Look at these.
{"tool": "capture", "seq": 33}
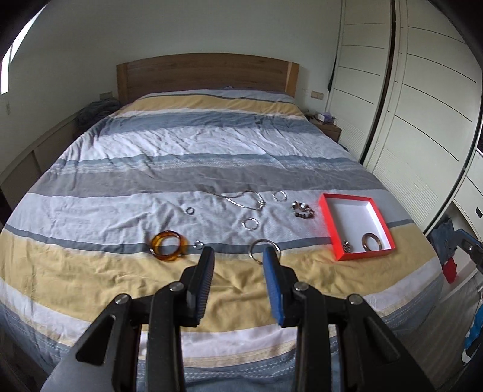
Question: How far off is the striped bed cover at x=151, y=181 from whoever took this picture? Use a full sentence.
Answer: The striped bed cover at x=151, y=181 sits 54.4 centimetres from the camera.

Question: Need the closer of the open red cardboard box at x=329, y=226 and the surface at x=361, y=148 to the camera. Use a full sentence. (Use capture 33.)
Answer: Out of the open red cardboard box at x=329, y=226 and the surface at x=361, y=148, closest to the camera is the open red cardboard box at x=329, y=226.

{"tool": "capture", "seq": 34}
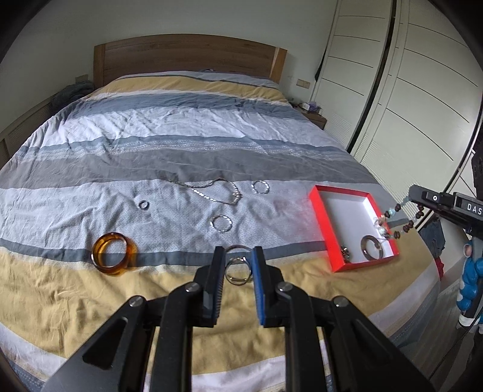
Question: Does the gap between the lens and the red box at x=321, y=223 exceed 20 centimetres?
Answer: Yes.

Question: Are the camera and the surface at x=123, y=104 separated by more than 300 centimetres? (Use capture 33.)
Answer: No.

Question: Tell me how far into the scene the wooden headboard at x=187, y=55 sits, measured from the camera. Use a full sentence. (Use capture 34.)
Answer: From the lens, the wooden headboard at x=187, y=55 is about 119.7 centimetres away.

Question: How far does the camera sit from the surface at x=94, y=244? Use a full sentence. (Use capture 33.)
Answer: Looking through the camera, the surface at x=94, y=244 is about 34.0 centimetres away.

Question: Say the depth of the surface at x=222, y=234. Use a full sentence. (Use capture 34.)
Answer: The camera sees the surface at x=222, y=234 at a depth of 32.4 centimetres.

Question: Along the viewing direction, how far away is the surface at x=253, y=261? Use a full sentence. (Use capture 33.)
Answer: The distance between the lens and the surface at x=253, y=261 is 37.7 centimetres.

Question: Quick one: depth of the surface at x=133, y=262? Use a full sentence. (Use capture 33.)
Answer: Looking through the camera, the surface at x=133, y=262 is about 33.4 centimetres away.

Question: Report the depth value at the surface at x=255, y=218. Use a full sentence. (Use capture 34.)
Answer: Measured from the camera, the surface at x=255, y=218 is 35.7 centimetres away.

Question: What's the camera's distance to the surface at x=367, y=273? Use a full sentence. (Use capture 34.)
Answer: The estimated depth of the surface at x=367, y=273 from the camera is 30.0 centimetres.

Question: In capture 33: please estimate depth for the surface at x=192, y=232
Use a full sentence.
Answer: The surface at x=192, y=232 has a depth from the camera of 41.1 centimetres.

